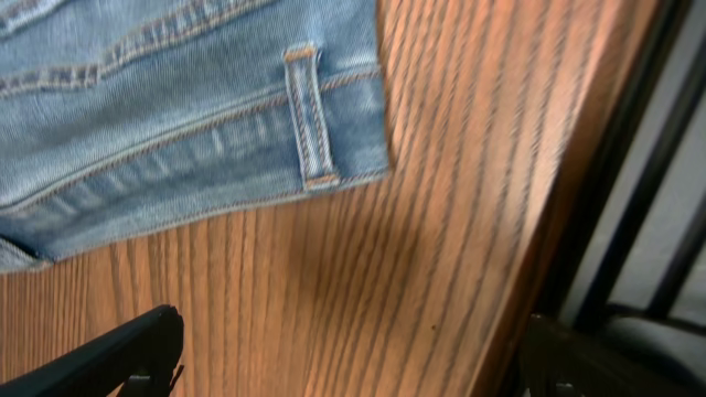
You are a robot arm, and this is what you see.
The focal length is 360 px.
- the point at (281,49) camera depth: 12.5 cm
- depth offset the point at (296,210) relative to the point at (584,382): 7.0 cm
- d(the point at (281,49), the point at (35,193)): 12.8 cm
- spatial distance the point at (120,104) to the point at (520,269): 16.3 cm
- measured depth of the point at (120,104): 14.0 cm
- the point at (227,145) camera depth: 13.9 cm
